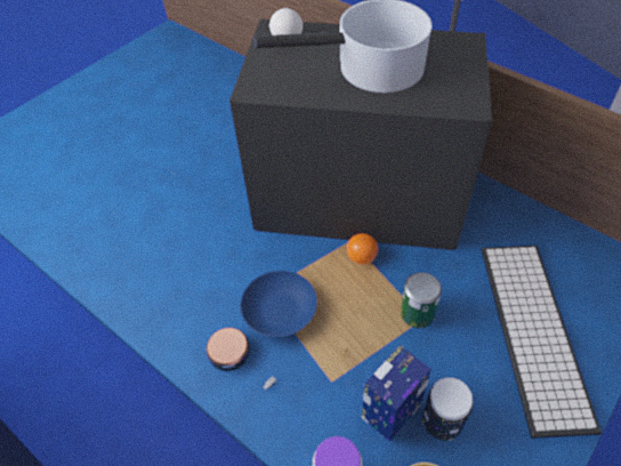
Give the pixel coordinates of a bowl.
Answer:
(277, 303)

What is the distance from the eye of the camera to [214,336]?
117.7cm

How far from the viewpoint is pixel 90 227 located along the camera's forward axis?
141.3cm

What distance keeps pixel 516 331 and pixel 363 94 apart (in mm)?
579

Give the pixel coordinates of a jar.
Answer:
(446, 409)

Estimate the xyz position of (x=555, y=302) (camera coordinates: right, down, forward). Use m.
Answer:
(0.528, 0.149, 1.218)

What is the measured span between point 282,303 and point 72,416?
3.814ft

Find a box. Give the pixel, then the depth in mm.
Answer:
(395, 392), 960 mm

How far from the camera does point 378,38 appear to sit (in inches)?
46.05

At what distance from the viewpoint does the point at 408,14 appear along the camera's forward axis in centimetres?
110.9

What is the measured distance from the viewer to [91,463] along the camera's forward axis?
1901 millimetres

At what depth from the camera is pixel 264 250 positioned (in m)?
1.350

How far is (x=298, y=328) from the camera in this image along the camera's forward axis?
46.91 inches

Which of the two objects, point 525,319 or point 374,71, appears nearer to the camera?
point 374,71

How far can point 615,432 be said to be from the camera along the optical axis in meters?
1.885

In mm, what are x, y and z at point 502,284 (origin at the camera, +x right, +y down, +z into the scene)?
(424, 114, 1246)

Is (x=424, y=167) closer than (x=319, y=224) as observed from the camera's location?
Yes

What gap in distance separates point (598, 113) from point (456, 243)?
40.6 cm

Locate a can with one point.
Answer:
(227, 348)

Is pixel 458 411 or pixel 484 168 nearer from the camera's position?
pixel 458 411

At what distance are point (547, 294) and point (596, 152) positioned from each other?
1.065ft
